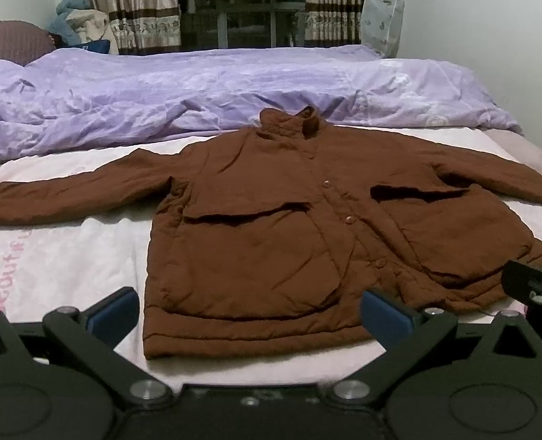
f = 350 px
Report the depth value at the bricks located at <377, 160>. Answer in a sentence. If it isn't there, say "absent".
absent
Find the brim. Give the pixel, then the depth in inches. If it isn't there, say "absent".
absent
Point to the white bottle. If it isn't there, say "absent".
absent
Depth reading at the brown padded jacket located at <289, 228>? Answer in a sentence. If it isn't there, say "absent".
The brown padded jacket located at <289, 228> is at a depth of 18.5 inches.
